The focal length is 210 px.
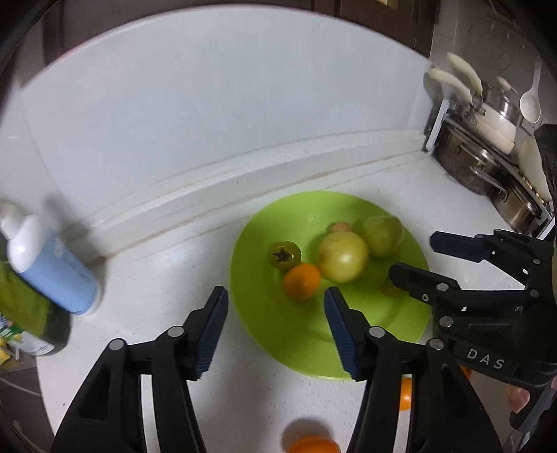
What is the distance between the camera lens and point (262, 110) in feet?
0.72

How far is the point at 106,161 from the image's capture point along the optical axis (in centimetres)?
16.1

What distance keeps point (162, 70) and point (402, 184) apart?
1.304 ft

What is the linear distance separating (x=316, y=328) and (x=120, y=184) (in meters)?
0.26

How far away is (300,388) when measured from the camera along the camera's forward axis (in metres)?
0.15

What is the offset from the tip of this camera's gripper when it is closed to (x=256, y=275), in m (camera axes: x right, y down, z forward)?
(-0.018, 0.003, 0.071)

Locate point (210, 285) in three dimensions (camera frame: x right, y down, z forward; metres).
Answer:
(-0.068, 0.050, 0.211)

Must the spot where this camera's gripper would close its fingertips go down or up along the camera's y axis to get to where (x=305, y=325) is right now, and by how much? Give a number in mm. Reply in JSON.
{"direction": "down", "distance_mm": 46}

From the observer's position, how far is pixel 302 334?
171 millimetres

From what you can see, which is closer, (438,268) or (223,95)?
(223,95)

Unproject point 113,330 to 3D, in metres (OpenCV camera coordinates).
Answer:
(-0.177, 0.103, 0.167)

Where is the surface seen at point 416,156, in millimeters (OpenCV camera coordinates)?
(347, -197, 416)

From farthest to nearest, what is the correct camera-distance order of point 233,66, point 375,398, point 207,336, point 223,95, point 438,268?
point 438,268, point 223,95, point 233,66, point 207,336, point 375,398

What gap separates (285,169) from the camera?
28.6 centimetres

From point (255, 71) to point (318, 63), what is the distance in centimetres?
8.4

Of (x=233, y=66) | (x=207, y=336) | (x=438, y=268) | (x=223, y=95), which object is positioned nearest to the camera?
(x=207, y=336)

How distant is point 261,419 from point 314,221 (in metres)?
0.22

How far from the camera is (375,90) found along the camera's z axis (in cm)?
26.1

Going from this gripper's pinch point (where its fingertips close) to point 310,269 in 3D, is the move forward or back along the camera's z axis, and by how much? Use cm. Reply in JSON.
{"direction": "forward", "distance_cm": 5.6}

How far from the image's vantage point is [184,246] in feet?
0.79

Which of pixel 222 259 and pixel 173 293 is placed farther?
pixel 222 259

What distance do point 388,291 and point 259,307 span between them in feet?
0.42

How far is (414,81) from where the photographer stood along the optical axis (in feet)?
0.89

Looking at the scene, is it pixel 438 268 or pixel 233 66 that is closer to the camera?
pixel 233 66

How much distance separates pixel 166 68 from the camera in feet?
0.43

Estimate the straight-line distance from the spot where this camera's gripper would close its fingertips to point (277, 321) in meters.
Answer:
0.06

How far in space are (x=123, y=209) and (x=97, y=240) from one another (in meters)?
0.06
